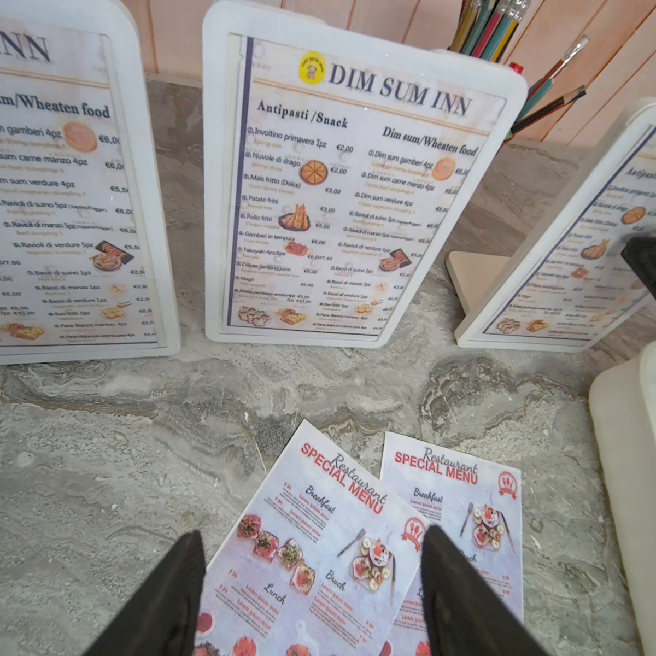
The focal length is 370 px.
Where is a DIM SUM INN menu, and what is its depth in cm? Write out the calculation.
Position in the image: (342, 198)
Endpoints: (293, 344), (370, 37)
Size in the image = sqrt((370 - 293)^2 + (344 - 37)^2) = 317 px
Actual size: about 21.1 cm
Depth = focal length * actual size / size in the image = 370 * 21.1 / 317 = 24.6 cm
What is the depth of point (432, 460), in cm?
32.8
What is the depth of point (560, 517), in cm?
33.7
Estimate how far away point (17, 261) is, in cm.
21.2
